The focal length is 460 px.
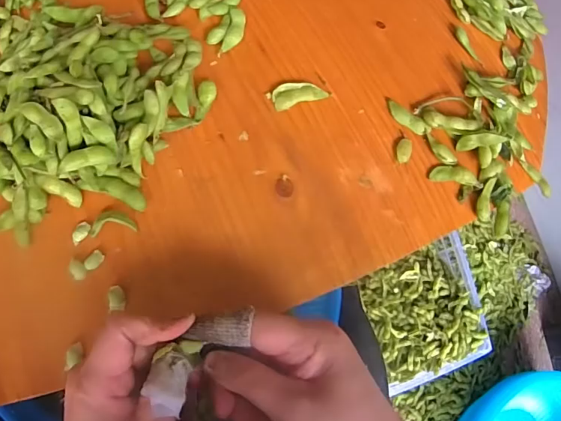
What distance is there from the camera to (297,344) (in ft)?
0.813

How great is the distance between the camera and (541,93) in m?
0.409

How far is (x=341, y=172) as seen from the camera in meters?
0.351

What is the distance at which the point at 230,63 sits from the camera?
0.366 meters

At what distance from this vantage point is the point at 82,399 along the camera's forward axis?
218mm

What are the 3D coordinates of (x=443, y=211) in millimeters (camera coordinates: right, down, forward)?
(132, 2, 354)

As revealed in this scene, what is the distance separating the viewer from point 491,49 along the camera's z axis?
413mm

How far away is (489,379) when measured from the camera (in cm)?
111.4

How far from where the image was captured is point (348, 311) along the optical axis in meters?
0.577

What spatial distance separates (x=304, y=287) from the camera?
12.71 inches

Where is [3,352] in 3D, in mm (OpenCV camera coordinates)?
(-195, 108, 279)
